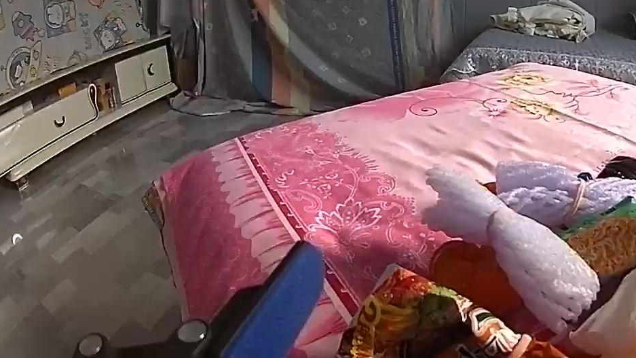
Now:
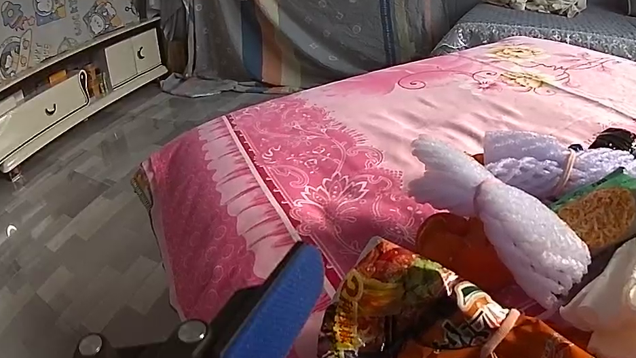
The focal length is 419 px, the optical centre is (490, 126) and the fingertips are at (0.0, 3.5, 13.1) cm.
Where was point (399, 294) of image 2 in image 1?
[415, 319]
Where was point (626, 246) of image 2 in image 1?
[634, 274]
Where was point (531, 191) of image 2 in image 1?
[541, 220]
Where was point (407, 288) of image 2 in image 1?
[423, 314]
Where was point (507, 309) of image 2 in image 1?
[519, 335]
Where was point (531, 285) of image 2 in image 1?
[541, 311]
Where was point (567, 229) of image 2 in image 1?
[577, 258]
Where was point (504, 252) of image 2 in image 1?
[516, 279]
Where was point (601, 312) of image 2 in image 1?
[609, 337]
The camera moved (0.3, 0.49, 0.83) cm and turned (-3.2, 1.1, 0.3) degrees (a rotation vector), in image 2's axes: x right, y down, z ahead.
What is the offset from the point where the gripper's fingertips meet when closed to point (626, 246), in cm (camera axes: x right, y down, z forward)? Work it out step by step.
Match in image 1: (634, 274)
Lens distortion: too large to triangulate
Estimated depth: about 21.8 cm
Right of the camera: about 7.6 cm
Down from the camera: about 6.7 cm
From the fingertips = (right, down, depth) - fingertips = (7.6, 6.7, 21.8) - (0.0, 3.5, 13.1) = (7.6, 3.2, 8.7) cm
Would the fingertips close on that exact spot? no
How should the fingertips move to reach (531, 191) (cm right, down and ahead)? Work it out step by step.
Match in image 1: (541, 220)
Lens distortion: small
With the camera's turn undone = (541, 220) rotated by (3.2, -1.1, -0.3) degrees = (533, 195)
Parallax in y = 195 - 191 = 4 px, too small to triangulate
Estimated depth: about 28.8 cm
Right of the camera = (x - centre x) * depth / focal length = (531 - 490) * 28.8 / 419 = 2.8 cm
Down from the camera = (y - centre y) * depth / focal length = (191 - 126) * 28.8 / 419 = 4.5 cm
From the fingertips = (right, down, depth) - fingertips = (2.8, 4.5, 28.8) - (0.0, 3.5, 13.1) = (2.8, 1.0, 15.7) cm
Would the fingertips close on that exact spot? no
